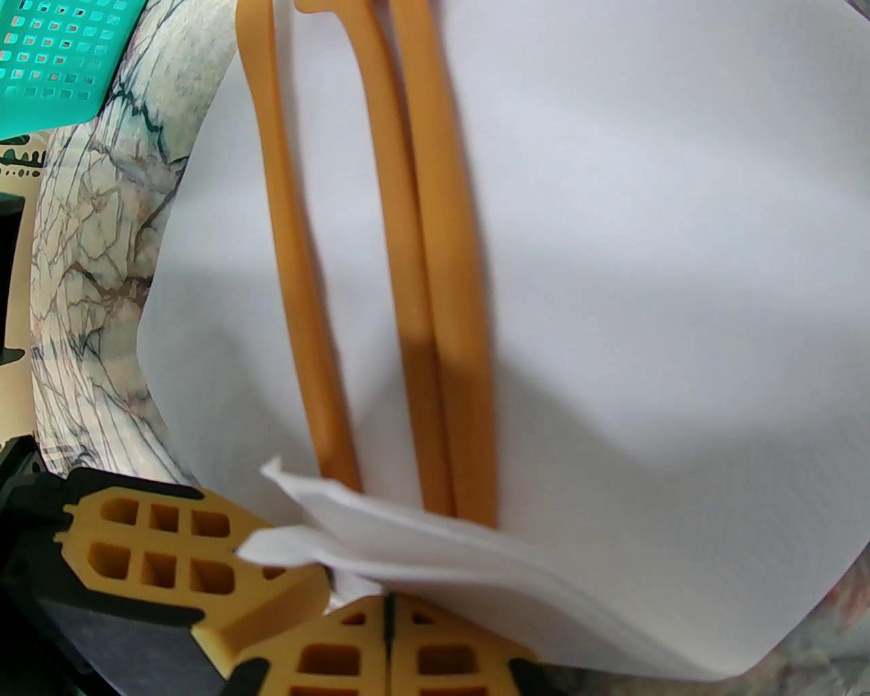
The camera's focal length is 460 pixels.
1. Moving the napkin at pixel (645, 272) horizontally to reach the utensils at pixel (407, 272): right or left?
left
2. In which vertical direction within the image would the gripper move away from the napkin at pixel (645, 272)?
down
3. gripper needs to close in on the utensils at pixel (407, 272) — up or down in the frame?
up
